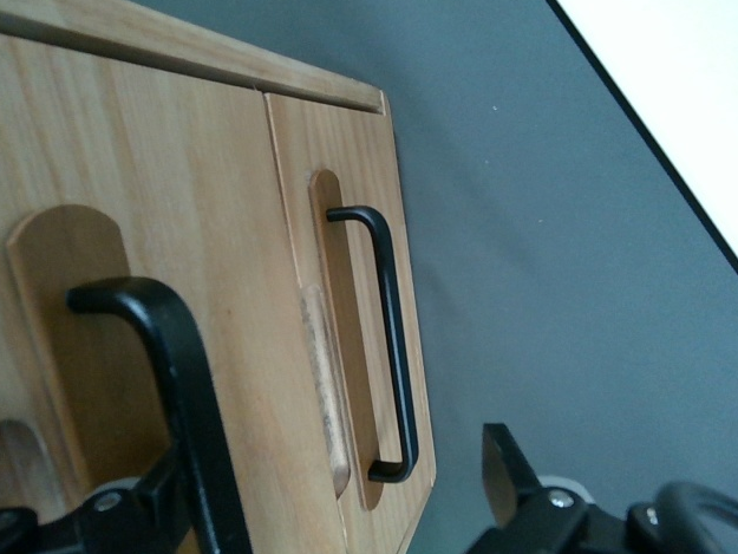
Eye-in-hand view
How far off is the bottom drawer at <343, 145> from whoever took this picture? Reply in plain English.
Answer: 0.28 meters or so.
Depth estimate for the thin black bar handle at <167, 358>, please. Reply in plain English.
Answer: Roughly 0.11 meters.
From where this photo was taken, how far away is the surface at <412, 195>? Reply in plain English.
Answer: Somewhere near 0.37 meters.
quick q: the surface at <57, 139> under 0.2 meters from the cam? Answer yes or no.
Answer: yes
the depth at the surface at <227, 32>? Reply in plain English.
Answer: 0.40 meters.
How much distance lies between the thin black bar handle at <167, 358> and the bottom drawer at <343, 145>, point to point? Reply in plain English.
Answer: About 0.20 meters, straight-line.
